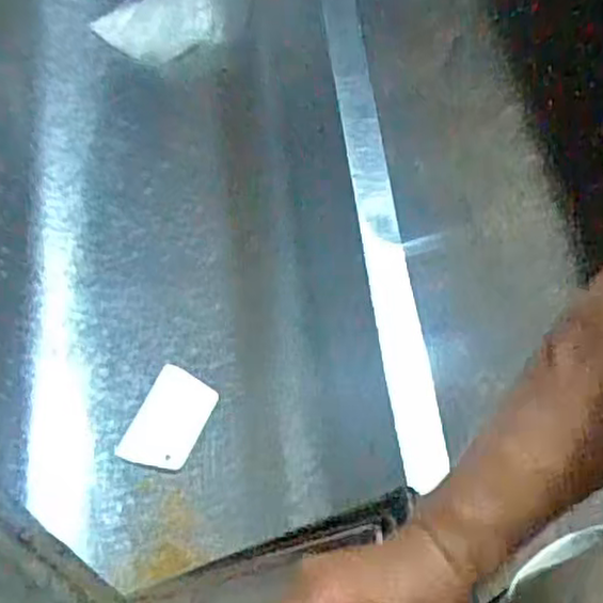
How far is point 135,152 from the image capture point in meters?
1.133

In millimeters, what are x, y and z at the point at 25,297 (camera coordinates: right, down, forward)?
(-355, -3, 982)

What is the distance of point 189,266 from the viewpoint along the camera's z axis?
1.029m

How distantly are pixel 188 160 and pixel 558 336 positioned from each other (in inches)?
32.77

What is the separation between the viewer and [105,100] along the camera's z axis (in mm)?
1139

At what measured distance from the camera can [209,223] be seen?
1.048 m

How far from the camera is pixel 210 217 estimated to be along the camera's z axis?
1.055 meters

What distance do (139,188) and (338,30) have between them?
0.405 m

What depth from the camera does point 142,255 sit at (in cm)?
103.9

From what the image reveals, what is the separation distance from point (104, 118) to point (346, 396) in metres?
0.565

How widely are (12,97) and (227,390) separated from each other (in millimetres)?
506

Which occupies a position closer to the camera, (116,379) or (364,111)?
(364,111)

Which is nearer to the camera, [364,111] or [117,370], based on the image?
[364,111]

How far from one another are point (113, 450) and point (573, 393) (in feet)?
2.121

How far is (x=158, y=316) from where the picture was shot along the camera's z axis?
100.0cm

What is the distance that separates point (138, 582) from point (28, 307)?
0.381 metres

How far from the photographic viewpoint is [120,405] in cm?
93.8

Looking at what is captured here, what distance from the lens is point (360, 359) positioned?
868mm

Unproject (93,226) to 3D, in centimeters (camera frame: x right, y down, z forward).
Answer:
(-28.3, -9.8, 104.9)

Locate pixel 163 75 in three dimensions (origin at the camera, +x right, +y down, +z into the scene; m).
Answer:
(-0.205, -0.332, 1.167)
